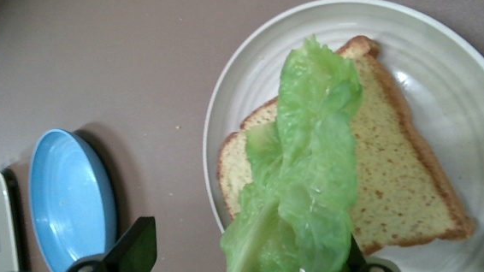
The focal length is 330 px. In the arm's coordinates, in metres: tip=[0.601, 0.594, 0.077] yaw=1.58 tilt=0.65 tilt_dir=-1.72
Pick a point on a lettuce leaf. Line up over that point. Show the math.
Lettuce leaf: pixel (311, 159)
Where the gripper would land: (244, 229)
Gap right in the image: about 0.044 m
Gap up in the image: about 0.042 m
Image right, in the arm's axes = (cos(yaw), sin(yaw)) = (cos(1.58), sin(1.58)) = (-0.009, 1.000)
Image up, in the arm's axes = (-sin(yaw), cos(yaw)) = (-1.000, -0.009)
Move = gap right * image right + gap up * image up = 0.044 * (-0.009, 1.000) + 0.042 * (-1.000, -0.009) = (-0.042, 0.044) m
Goal = tip + move = (0.601, 0.594) + (-0.042, 0.044) = (0.559, 0.638) m
Distance to move = sqrt((-0.042)^2 + 0.044^2) = 0.061 m
Lined up before moving (within 0.02 m)? 0.061 >= 0.02, so no
